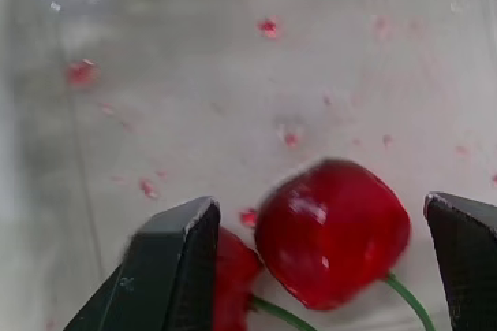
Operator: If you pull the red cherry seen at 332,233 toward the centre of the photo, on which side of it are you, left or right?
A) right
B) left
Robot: B) left
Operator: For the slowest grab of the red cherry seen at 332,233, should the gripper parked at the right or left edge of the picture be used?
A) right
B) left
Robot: B) left
